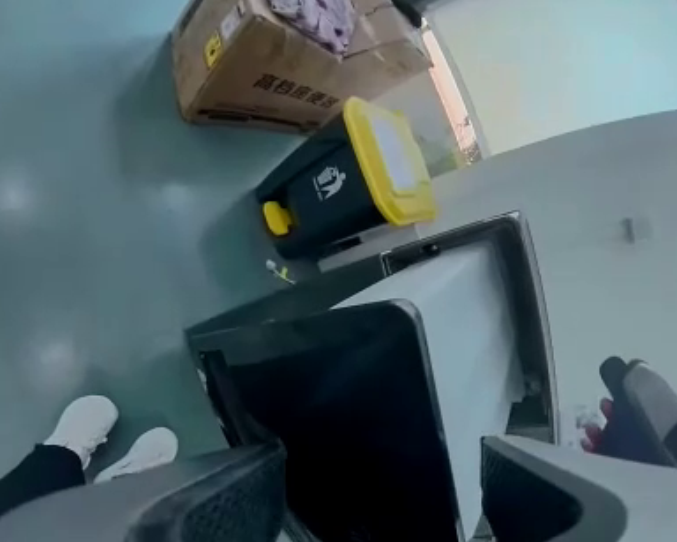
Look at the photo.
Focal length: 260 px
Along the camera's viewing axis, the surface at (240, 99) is 0.872 metres out.
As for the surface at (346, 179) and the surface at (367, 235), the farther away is the surface at (367, 235).
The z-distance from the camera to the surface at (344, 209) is 0.781 metres.
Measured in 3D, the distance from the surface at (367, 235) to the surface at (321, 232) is 0.283 metres.
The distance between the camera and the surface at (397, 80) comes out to 0.997 metres.
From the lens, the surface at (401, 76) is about 0.975 metres away.
